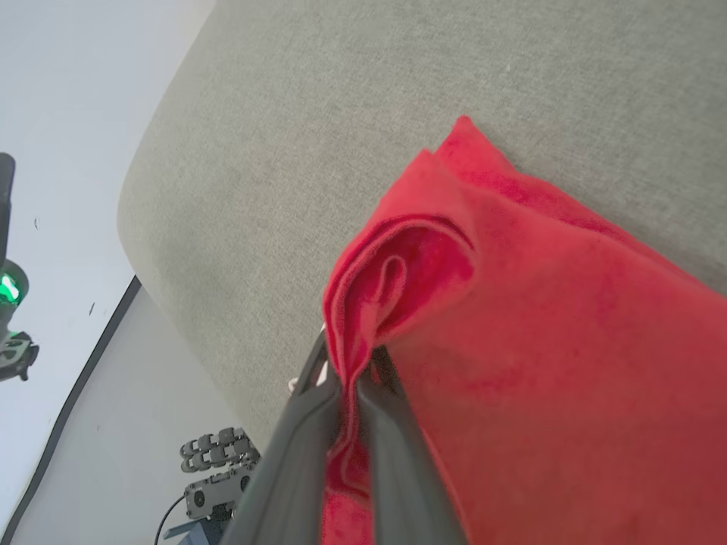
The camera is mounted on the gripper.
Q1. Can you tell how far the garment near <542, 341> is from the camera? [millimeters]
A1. 155 millimeters.

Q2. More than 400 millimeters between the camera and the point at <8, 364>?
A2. No.

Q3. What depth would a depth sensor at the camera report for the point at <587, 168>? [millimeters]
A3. 176 millimeters.

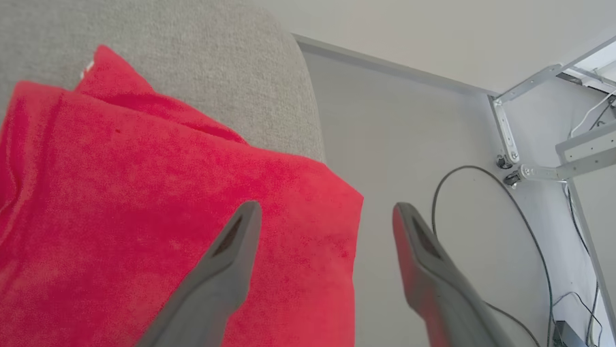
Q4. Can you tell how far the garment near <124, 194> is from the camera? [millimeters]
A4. 177 millimeters.

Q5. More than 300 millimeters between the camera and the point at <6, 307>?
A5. No.

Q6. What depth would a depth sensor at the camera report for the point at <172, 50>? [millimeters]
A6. 265 millimeters.

